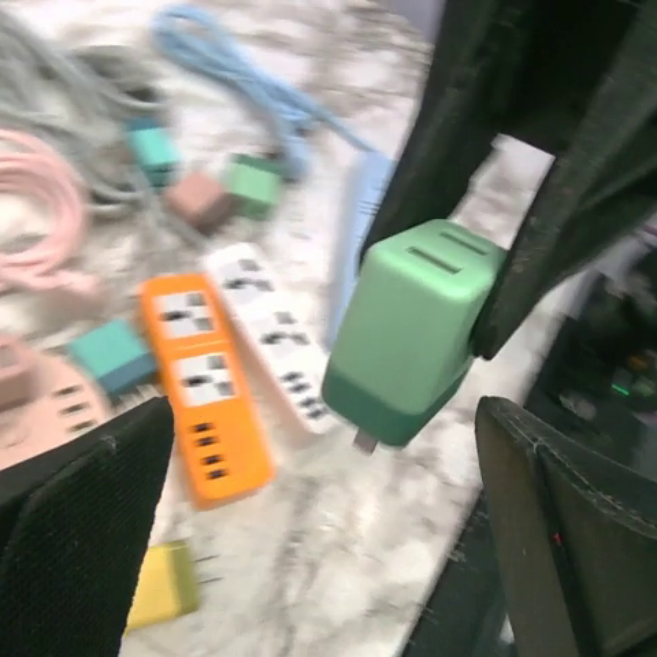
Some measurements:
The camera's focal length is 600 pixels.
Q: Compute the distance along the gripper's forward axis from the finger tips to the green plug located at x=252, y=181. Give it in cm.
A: 33.5 cm
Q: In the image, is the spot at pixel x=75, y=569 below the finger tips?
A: yes
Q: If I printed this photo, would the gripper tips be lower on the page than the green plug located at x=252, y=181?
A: yes
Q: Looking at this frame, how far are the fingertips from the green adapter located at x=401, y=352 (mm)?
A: 29 mm
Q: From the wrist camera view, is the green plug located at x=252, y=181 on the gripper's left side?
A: yes
